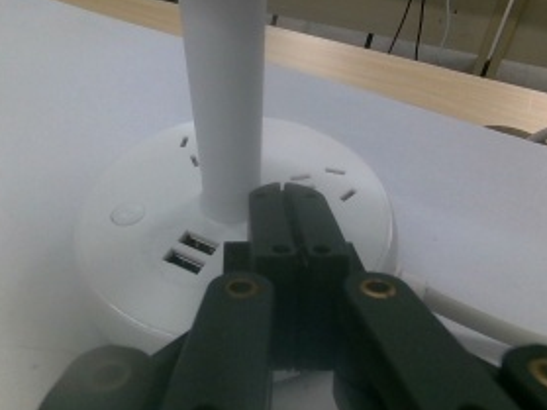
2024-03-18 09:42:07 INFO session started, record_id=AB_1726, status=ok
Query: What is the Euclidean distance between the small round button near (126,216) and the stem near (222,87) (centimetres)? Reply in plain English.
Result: It's about 6.2 cm.
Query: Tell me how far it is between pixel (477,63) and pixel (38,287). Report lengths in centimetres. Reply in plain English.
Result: Estimated: 134.9 cm.
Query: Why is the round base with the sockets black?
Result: It isn't black; it's white.
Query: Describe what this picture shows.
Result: A dark gripper reaches toward a white round power strip with a central column, USB ports and socket slots, sitting on a pale table.
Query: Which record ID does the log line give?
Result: AB_1726
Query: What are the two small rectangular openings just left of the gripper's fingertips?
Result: They are USB ports.
